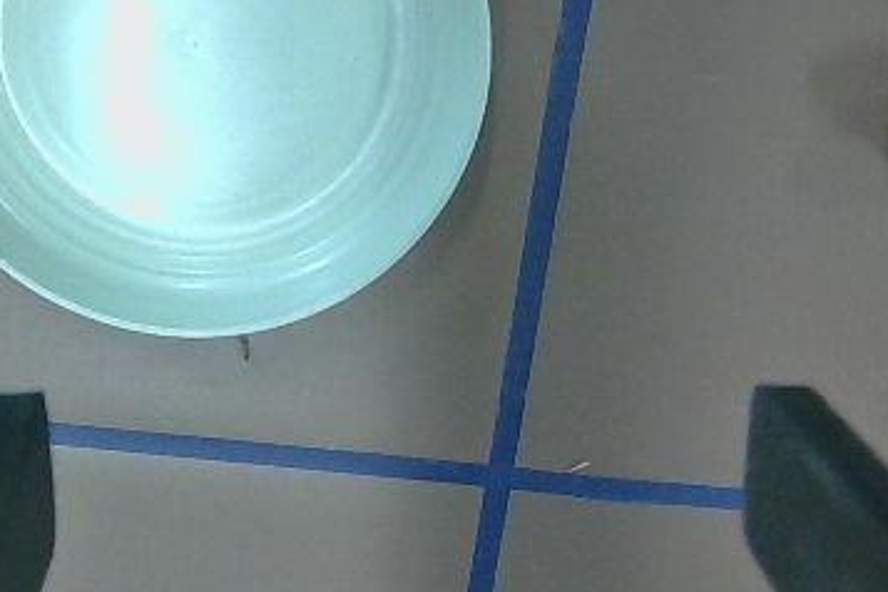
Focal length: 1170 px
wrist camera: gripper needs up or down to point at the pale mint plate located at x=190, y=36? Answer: up
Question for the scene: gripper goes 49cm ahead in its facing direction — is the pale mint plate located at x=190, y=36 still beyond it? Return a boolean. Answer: False
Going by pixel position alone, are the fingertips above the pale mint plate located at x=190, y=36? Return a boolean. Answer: False
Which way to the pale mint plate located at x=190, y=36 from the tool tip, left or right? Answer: left
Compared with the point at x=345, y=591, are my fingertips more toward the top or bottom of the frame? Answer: Top
